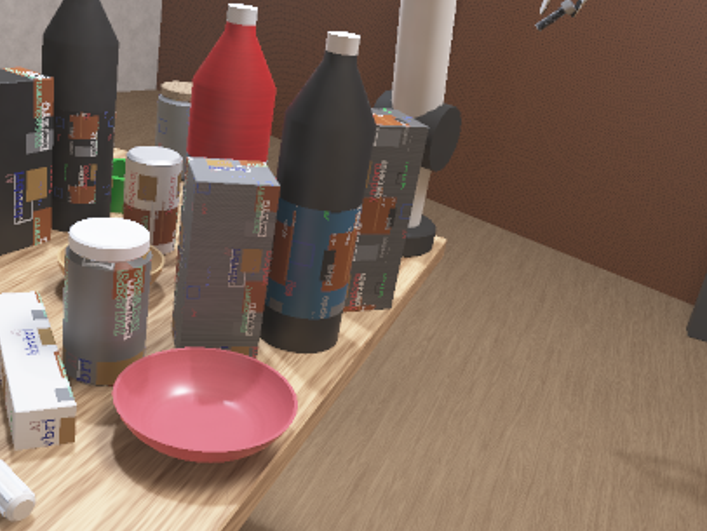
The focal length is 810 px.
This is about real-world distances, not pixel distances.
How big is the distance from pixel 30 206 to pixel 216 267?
0.32m

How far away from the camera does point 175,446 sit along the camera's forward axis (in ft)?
1.93

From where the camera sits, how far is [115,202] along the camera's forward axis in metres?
1.07

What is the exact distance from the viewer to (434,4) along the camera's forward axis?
965 mm

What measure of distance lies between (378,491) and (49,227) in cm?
101.2

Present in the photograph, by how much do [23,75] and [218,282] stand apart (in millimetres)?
357

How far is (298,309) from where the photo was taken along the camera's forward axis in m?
0.80

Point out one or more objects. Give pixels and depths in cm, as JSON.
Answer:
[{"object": "box", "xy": [32, 371], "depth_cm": 64.3}, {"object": "bottle", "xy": [80, 103], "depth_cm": 93.0}, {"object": "bowl", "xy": [204, 403], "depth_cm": 70.2}]

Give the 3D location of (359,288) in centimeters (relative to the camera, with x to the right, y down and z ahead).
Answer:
(0.7, 2.5, 91.4)

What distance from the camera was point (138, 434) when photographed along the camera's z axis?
23.66 inches

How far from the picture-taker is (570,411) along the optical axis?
2.15 m

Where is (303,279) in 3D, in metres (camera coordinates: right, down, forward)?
(-0.048, 0.014, 0.785)

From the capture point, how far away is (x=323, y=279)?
0.79 m

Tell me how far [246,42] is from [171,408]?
0.37 metres

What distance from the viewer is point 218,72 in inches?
31.74
